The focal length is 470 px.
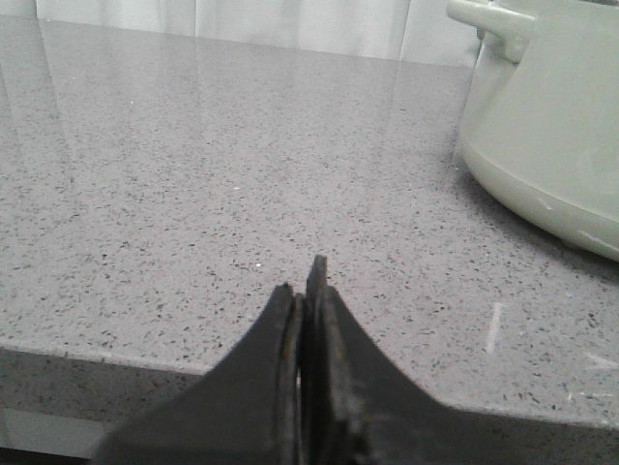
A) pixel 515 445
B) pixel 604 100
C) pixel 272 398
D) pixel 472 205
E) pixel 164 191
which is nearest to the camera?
pixel 272 398

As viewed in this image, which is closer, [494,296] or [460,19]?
[494,296]

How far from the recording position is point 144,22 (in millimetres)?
740

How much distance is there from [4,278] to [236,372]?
0.19 meters

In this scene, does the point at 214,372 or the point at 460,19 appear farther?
the point at 460,19

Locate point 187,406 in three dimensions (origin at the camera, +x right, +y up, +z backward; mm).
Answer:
(-15, -24, -59)

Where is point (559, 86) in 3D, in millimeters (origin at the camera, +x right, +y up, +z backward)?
(128, 64, -246)

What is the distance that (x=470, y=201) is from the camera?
328 mm

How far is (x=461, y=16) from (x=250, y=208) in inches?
6.58

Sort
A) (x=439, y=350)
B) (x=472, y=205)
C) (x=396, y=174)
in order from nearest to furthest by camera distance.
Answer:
1. (x=439, y=350)
2. (x=472, y=205)
3. (x=396, y=174)

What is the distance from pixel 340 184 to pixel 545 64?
5.63 inches

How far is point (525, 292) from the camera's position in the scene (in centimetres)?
24.2

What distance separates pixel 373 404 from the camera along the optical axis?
62 millimetres

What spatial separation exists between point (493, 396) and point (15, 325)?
19.1cm

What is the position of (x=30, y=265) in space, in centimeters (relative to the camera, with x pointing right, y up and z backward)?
(-13.2, -2.6, -22.5)

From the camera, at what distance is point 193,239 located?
0.840 feet

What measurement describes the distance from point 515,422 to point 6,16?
2.890 feet

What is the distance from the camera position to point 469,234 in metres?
0.29

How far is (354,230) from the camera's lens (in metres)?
0.28

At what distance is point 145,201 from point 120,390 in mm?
129

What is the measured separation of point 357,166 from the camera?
0.36 metres

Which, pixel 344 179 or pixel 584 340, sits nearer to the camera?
pixel 584 340

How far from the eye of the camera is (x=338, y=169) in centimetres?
35.7
